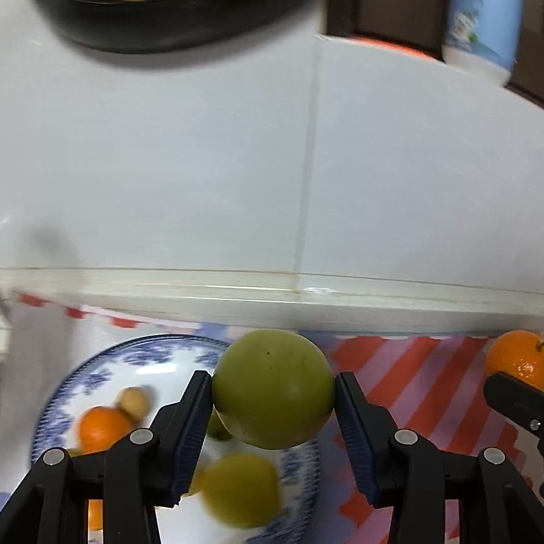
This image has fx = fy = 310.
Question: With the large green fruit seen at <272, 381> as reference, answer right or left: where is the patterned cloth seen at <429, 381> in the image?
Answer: right

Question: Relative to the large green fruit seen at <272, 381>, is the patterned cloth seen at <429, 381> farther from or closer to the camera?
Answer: farther

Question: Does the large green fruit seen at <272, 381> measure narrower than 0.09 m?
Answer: yep

